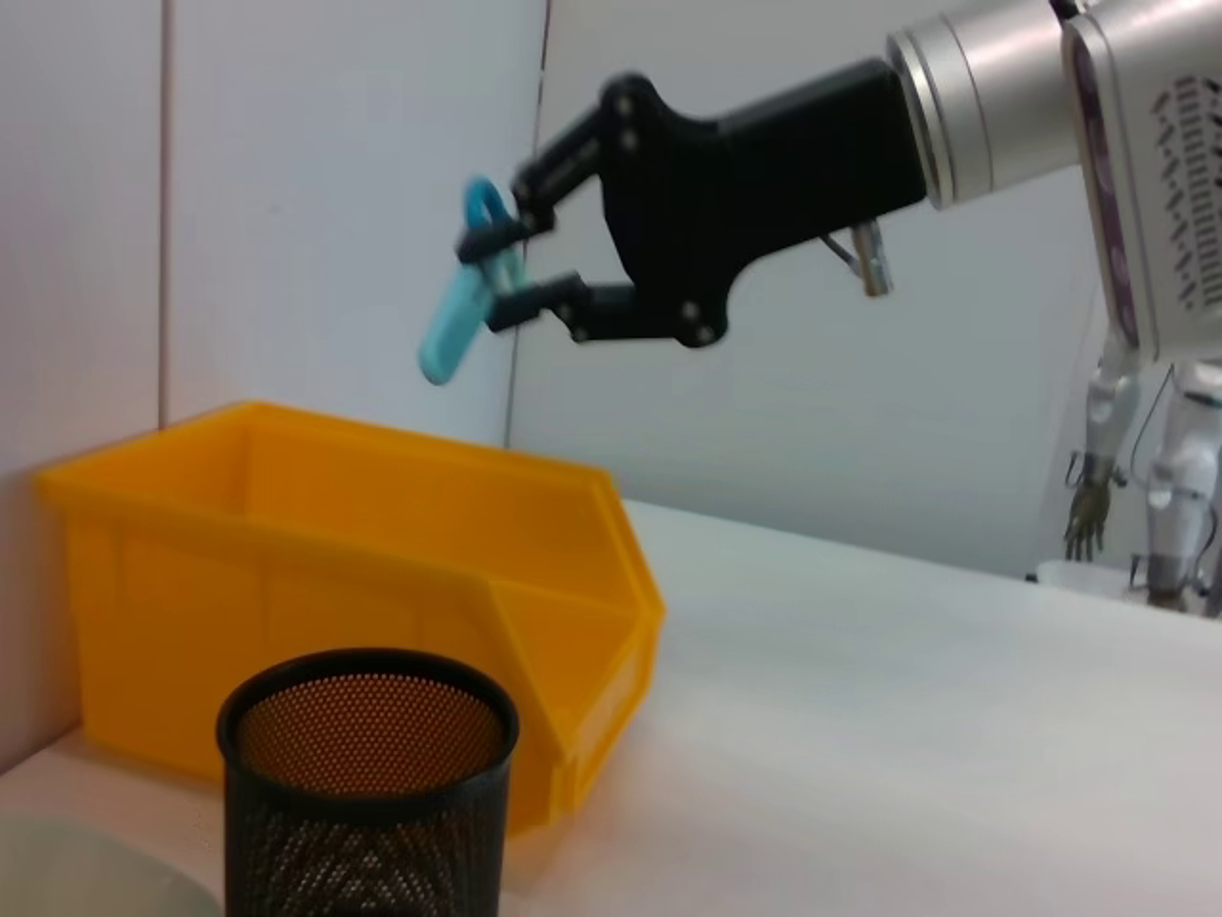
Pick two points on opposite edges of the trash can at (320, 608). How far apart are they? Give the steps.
Actual size: about 24.9 cm
Edge pixels: (61, 560), (654, 671)
Size in the image = sqrt((654 - 61)^2 + (671 - 560)^2) = 603 px
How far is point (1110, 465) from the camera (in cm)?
228.3
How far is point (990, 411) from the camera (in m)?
0.82
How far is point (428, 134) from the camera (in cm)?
68.1
